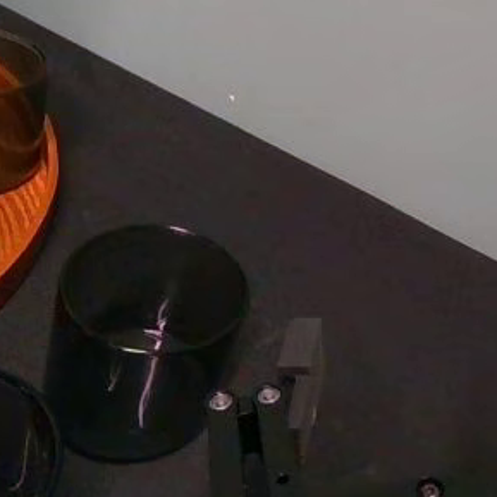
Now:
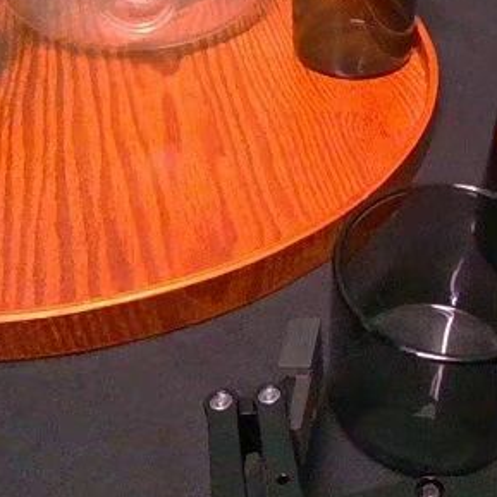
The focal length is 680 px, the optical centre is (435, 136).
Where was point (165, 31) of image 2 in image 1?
out of view
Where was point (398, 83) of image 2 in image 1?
[6, 205]
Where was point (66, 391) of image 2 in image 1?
out of view
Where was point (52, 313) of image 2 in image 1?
out of view
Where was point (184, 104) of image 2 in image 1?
out of view
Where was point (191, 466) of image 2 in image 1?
out of view
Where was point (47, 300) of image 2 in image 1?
out of view
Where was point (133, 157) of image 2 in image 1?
out of view
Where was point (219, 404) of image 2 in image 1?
on the gripper
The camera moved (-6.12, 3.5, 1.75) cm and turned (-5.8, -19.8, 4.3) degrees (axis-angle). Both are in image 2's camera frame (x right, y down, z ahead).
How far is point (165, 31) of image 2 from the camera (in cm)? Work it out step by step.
In image 1: out of view, so can't triangulate
Estimated depth: about 33.5 cm
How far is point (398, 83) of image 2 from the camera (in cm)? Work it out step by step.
In image 1: (6, 205)
Lens distortion: small
With the camera's turn undone = (6, 205) rotated by (5.8, 19.8, -4.3) degrees = (289, 150)
Disparity in x = 289 - 398 = -109 px
Pixels from centre = 289 - 435 = -146 px
Depth = (focal length * move right - pixels from centre * move ahead) / disparity = (680 * (-6.12) - (-146) * 1.75) / (-109) = (-4161.6 - (-255.5)) / (-109) = -3906.1 / (-109) = 35.8 cm
